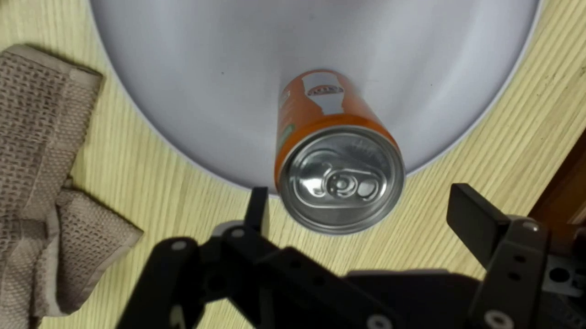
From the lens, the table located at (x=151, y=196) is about 0.26 m away.
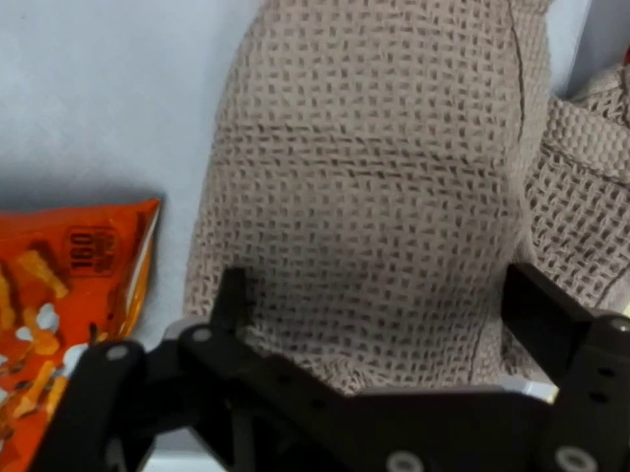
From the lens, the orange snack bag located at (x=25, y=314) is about 0.14 m away.
